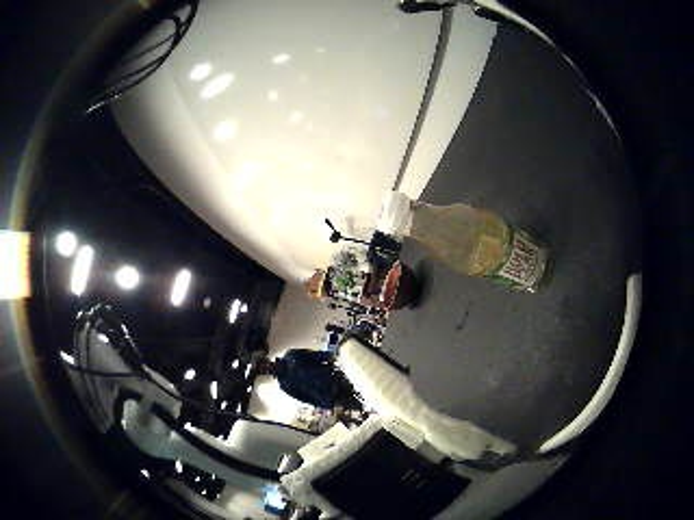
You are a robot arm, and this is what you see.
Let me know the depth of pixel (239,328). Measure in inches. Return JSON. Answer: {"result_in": 169.0}
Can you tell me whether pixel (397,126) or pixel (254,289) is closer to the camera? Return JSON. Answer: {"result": "pixel (397,126)"}
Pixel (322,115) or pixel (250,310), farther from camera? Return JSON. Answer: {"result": "pixel (250,310)"}
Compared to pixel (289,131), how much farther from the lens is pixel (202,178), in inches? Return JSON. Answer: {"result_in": 19.9}
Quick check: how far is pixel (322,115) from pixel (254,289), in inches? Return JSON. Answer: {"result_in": 208.3}
